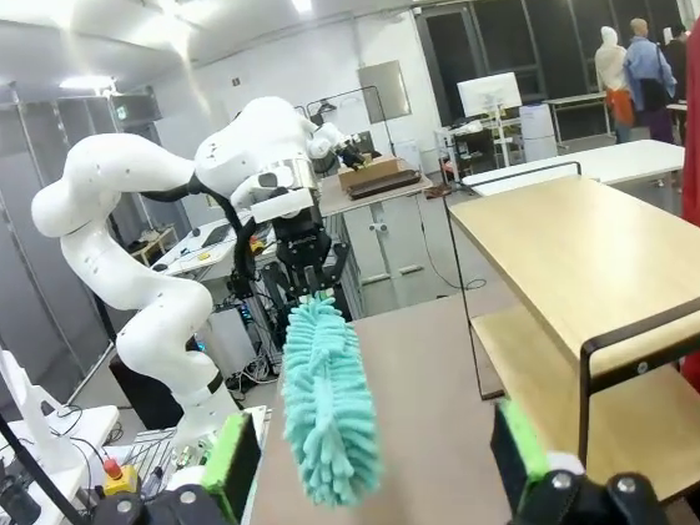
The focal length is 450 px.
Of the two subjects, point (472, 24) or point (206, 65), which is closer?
point (206, 65)

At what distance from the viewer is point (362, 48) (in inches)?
230.76

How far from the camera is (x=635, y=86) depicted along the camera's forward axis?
3.791m

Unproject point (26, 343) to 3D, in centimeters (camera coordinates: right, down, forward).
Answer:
(-250.2, 58.6, 280.0)

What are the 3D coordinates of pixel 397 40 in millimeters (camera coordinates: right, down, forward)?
(667, -3207, 5920)

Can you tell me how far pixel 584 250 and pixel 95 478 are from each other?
3.723ft

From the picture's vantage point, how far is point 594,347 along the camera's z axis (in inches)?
8.89

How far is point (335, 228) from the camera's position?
2467 millimetres

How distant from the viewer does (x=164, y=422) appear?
2.342 m

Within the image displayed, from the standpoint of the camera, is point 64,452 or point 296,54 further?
point 296,54

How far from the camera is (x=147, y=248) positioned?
4140 mm

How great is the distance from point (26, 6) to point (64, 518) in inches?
103.83

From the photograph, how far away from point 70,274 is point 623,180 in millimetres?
4148

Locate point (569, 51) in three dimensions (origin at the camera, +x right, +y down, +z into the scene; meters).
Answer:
(3.494, -3.444, 6.089)

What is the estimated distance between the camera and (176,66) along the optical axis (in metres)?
5.293

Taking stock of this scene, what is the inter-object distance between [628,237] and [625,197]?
122mm

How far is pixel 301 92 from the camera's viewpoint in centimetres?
590.4

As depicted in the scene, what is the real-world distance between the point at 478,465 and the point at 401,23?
21.270 feet

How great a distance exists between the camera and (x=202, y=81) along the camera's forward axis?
5.593 metres

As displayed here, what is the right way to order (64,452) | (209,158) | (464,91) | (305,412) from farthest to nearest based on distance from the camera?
(464,91) > (64,452) > (209,158) > (305,412)

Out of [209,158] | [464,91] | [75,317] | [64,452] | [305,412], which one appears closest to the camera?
[305,412]

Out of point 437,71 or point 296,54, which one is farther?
point 437,71

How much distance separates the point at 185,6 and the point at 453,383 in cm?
367.3
